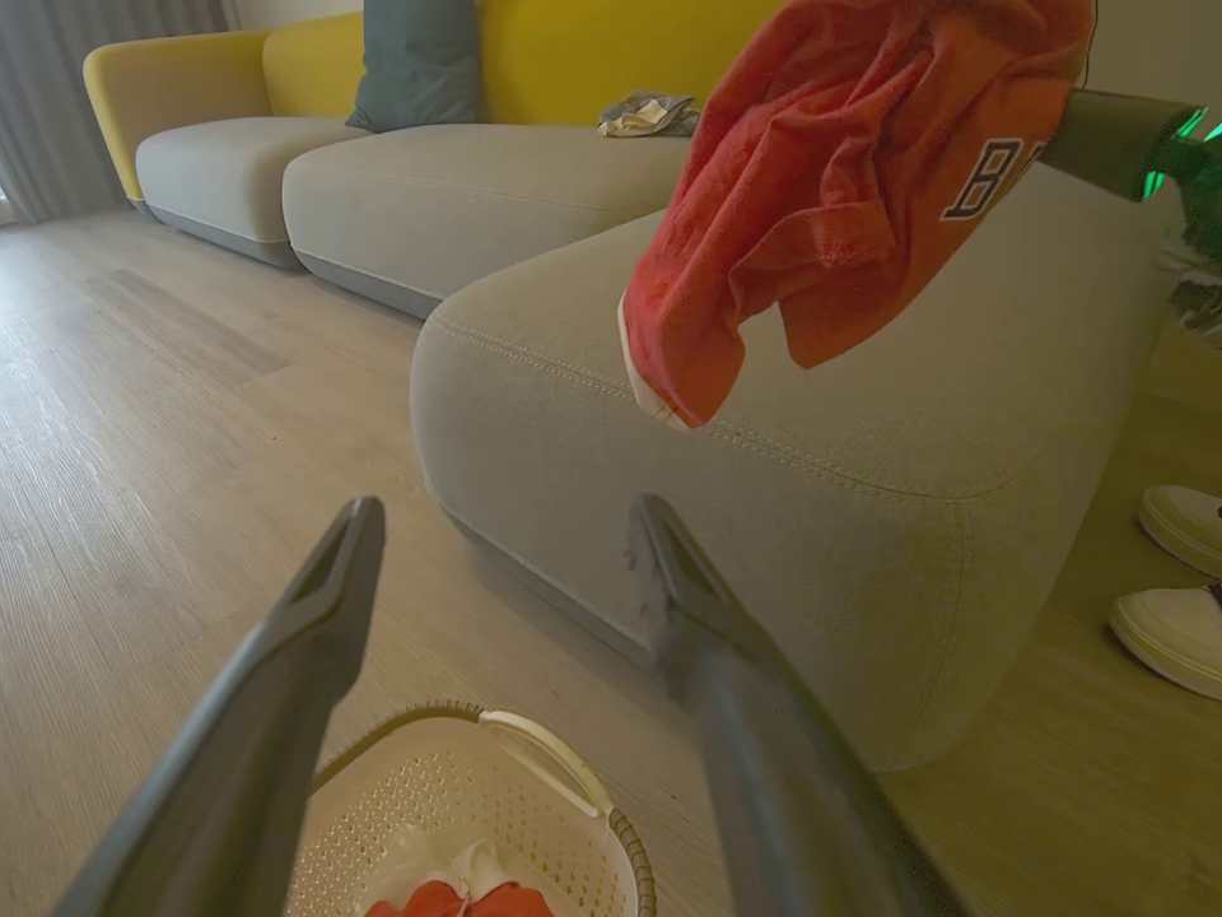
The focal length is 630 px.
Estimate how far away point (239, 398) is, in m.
1.222
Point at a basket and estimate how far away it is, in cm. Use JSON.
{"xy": [457, 768], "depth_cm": 48.6}
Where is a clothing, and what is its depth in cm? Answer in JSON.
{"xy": [881, 112], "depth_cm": 18.4}
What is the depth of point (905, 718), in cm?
40.2
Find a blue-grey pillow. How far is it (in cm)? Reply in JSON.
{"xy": [423, 71], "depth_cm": 162.4}
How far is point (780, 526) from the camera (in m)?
0.394
